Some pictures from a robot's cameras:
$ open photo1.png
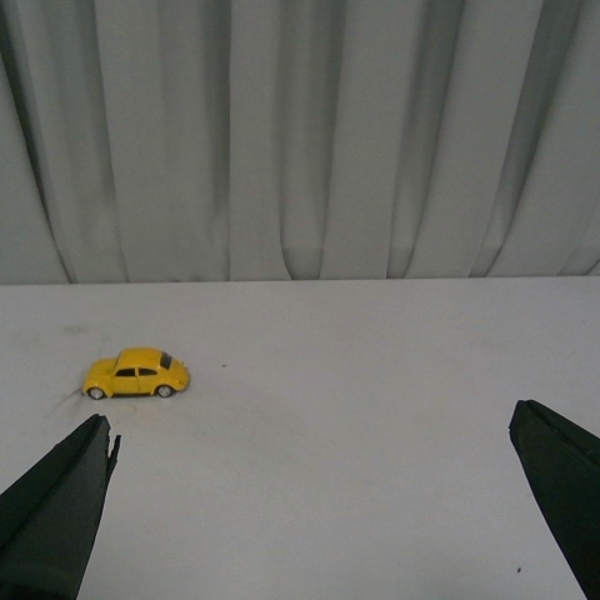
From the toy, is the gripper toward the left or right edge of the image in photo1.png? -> Right
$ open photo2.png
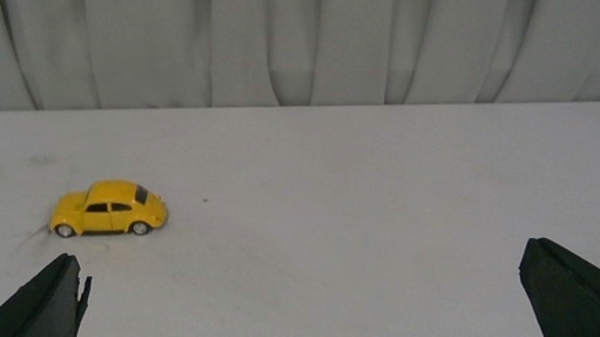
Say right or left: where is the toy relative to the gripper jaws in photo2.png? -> Left
